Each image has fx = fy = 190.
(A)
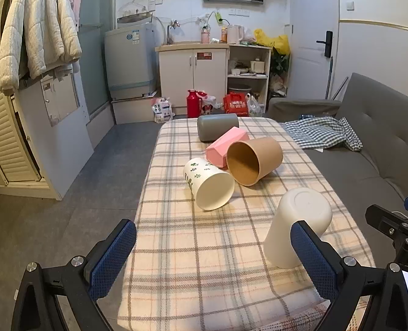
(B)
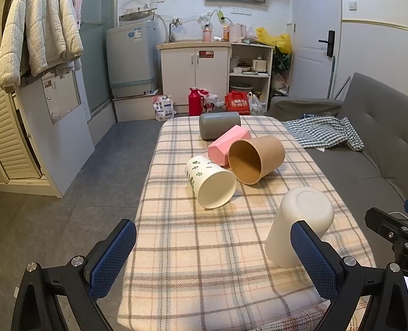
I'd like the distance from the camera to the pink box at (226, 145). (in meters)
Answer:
0.379 meters
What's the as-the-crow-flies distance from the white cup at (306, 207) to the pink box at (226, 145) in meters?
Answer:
0.227 meters
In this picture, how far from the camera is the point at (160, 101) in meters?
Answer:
1.789 meters
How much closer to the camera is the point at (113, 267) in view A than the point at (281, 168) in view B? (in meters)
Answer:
0.320 meters
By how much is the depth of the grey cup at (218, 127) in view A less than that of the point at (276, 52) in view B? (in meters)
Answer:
1.244 meters
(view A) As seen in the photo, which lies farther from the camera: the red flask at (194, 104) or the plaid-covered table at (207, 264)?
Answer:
the red flask
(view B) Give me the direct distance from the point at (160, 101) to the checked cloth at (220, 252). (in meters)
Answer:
1.788 meters
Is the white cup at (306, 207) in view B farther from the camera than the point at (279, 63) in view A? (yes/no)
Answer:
no
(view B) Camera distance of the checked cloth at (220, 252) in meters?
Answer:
0.244 meters
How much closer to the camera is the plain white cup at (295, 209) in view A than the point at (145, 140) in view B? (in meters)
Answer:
1.357 meters
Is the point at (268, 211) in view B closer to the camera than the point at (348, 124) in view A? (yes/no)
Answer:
yes
